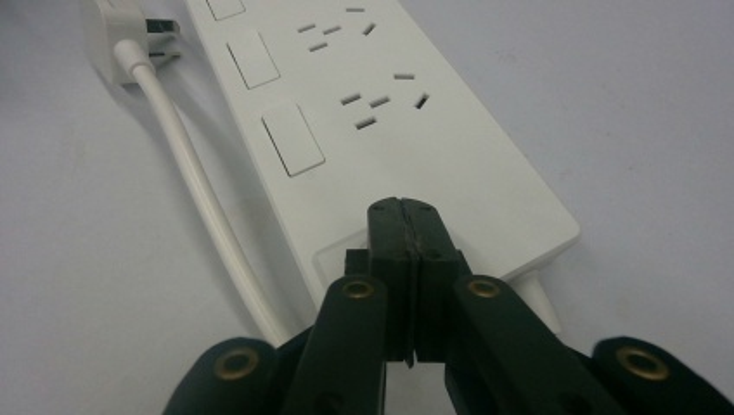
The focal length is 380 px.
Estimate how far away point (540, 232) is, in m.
0.116
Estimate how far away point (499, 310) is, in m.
0.065
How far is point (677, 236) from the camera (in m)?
0.140
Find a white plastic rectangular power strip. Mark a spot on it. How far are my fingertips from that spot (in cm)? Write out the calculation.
Where the fingertips would meet: pixel (396, 229), depth ≈ 11.2 cm
White plastic rectangular power strip: pixel (367, 127), depth ≈ 13.5 cm
Forward = object depth - fingertip depth = 13.5 - 11.2 = 2.3 cm
Right of the fingertips ≈ -0.8 cm
Down from the fingertips ≈ -3.5 cm
Total distance = √(forward² + right² + down²) = √(2.3² + (-0.8)² + (-3.5)²) = 4.3 cm
